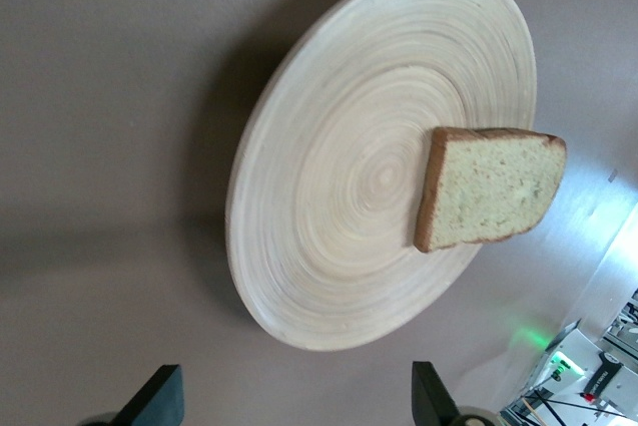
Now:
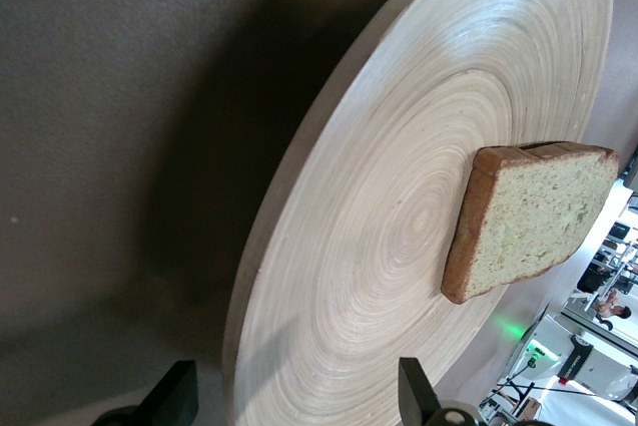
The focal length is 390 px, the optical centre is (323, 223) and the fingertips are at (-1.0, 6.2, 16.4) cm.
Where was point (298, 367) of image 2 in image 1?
[282, 257]
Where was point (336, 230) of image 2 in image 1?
[308, 163]
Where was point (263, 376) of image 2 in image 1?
[254, 245]
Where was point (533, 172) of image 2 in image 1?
[479, 147]
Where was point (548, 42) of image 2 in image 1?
[478, 49]
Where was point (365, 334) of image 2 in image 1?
[341, 259]
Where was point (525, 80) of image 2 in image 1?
[467, 76]
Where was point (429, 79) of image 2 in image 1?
[372, 67]
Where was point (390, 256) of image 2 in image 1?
[360, 199]
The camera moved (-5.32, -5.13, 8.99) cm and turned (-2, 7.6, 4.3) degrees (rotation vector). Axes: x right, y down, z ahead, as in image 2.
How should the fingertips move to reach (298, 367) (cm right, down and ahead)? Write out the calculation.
Same point in image 1: (282, 257)
Lens distortion: small
Corrected for the turn = (282, 257) rotated by (2, -7.6, -4.3) degrees = (231, 249)
Shift in y = 249 - 367 = -118 px
Pixels from centre = 249 - 223 = 26 px
Depth = (focal length · move down - pixels from centre · move ahead) / shift = (390 · (-5.13) - 26 · 8.99) / (-118) = (-2000.7 - 233.74) / (-118) = -2234.44 / (-118) = 18.9 cm
Right of the camera = (x - centre x) · depth / focal length = (298 - 323) · 18.9 / 390 = -1.2 cm
Down from the camera = (y - centre y) · depth / focal length = (367 - 223) · 18.9 / 390 = 7.0 cm
From the fingertips = (right, down, depth) - fingertips = (-1.2, 7.0, 18.9) - (-1.0, 6.2, 16.4) = (-0.2, 0.8, 2.5) cm
Between the fingers? no
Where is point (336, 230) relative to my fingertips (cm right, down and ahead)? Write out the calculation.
Same point in image 1: (308, 163)
Lens distortion: small
Corrected for the turn = (308, 163) rotated by (2, -7.6, -4.3) degrees = (250, 151)
Shift in x = 250 - 336 = -86 px
Pixels from centre = 250 - 323 = -73 px
Depth = (focal length · move right - pixels from centre · move ahead) / shift = (390 · (-5.32) - (-73) · 8.99) / (-86) = (-2074.8 - (-656.27)) / (-86) = -1418.53 / (-86) = 16.5 cm
Right of the camera = (x - centre x) · depth / focal length = (336 - 323) · 16.5 / 390 = 0.6 cm
Down from the camera = (y - centre y) · depth / focal length = (230 - 223) · 16.5 / 390 = 0.3 cm
From the fingertips = (right, down, depth) - fingertips = (0.6, 0.3, 16.5) - (-1.0, 6.2, 16.4) = (1.6, -5.9, 0.1) cm
Between the fingers? no
